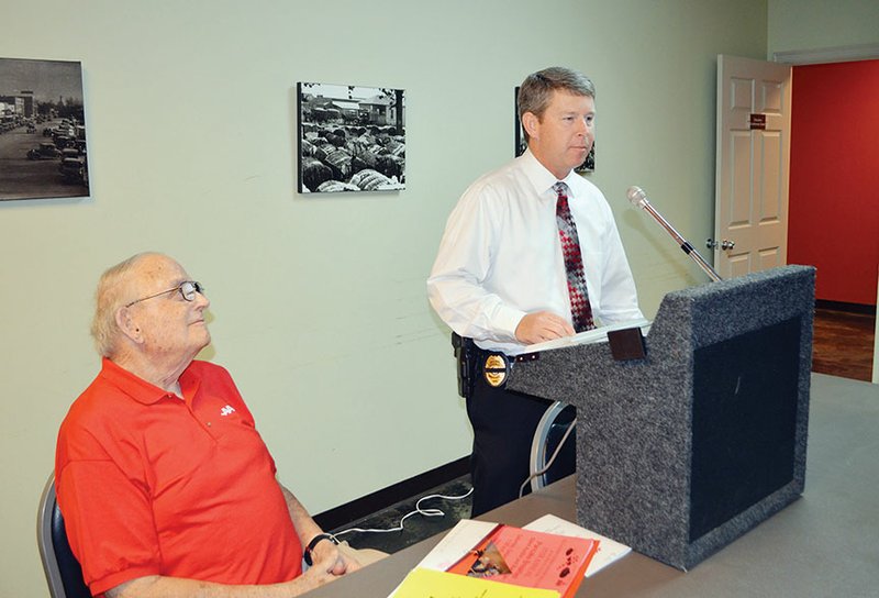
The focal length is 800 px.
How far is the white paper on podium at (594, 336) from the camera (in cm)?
124.3
